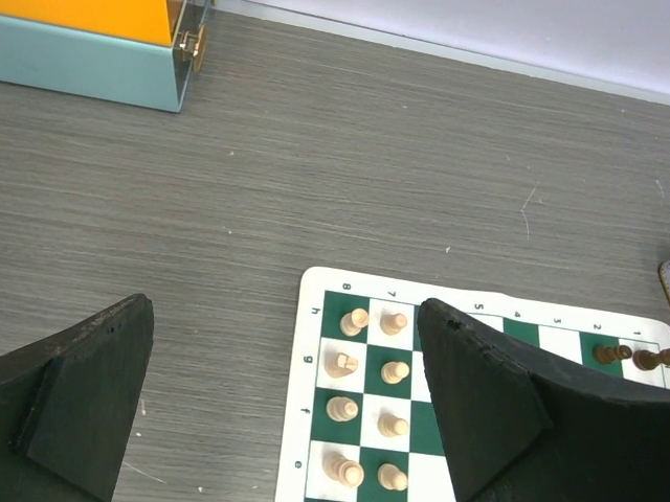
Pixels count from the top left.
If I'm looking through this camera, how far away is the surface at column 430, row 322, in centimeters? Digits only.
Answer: 13.8
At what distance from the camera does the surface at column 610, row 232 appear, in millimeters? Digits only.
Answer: 445
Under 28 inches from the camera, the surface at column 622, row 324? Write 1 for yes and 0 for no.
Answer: 1
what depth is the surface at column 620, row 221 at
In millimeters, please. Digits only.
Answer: 452
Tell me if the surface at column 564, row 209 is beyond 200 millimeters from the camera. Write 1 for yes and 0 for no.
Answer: 1
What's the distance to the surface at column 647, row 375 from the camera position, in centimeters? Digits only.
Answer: 40.0
